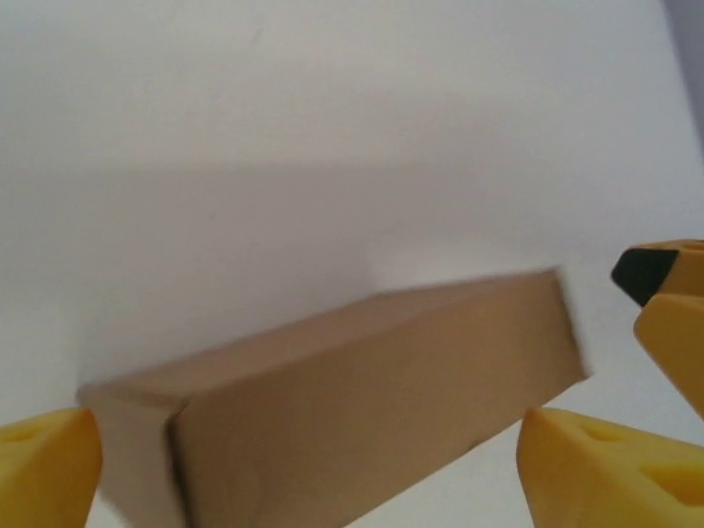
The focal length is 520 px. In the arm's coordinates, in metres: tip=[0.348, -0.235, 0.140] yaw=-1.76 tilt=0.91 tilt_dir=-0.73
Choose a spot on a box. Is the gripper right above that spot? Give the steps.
Box: pixel (351, 413)
Going straight down, the gripper lands at: (257, 426)
Offset right in the image ≈ 0.027 m
Offset up in the image ≈ 0.003 m
Image right, in the arm's axes = (cos(yaw), sin(yaw)) = (cos(-1.76), sin(-1.76)) = (-0.188, -0.982)
Image up, in the arm's axes = (-sin(yaw), cos(yaw)) = (0.982, -0.188)
Move = offset right × image right + offset up × image up = 0.027 × (-0.188, -0.982) + 0.003 × (0.982, -0.188) = (-0.002, -0.027) m
New position = tip + move = (0.348, -0.235) + (-0.002, -0.027) = (0.346, -0.262) m
Distance to move = √((-0.002)² + (-0.027)²) = 0.027 m
Lined up (within 0.02 m)? 0.027 ≥ 0.02, so no
